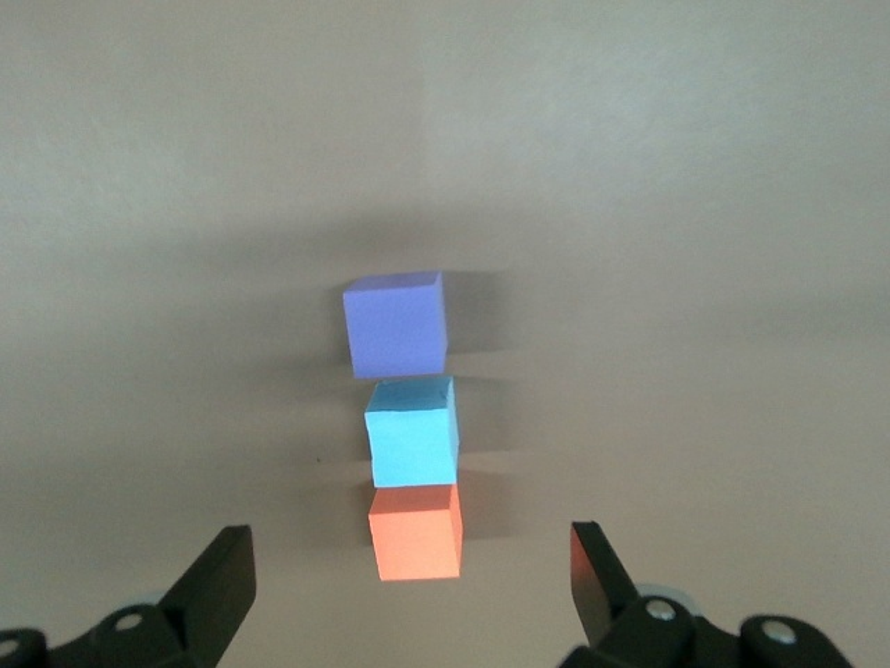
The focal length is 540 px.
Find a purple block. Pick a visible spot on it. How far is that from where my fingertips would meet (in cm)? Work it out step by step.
Where the fingertips would meet: at (412, 532), depth ≈ 16.4 cm
Purple block: at (397, 323), depth ≈ 35.1 cm
Ahead = object depth - fingertip depth = 35.1 - 16.4 = 18.7 cm
Right of the fingertips ≈ -2.3 cm
Down from the fingertips ≈ -6.8 cm
Straight-line distance = √(ahead² + right² + down²) = √(18.7² + (-2.3)² + (-6.8)²) = 20.0 cm
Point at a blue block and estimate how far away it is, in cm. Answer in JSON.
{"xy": [412, 429], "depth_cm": 37.2}
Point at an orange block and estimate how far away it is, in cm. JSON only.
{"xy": [416, 530], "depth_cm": 39.9}
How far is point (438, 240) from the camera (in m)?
0.392
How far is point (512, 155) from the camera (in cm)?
37.1
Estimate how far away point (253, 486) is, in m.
0.465
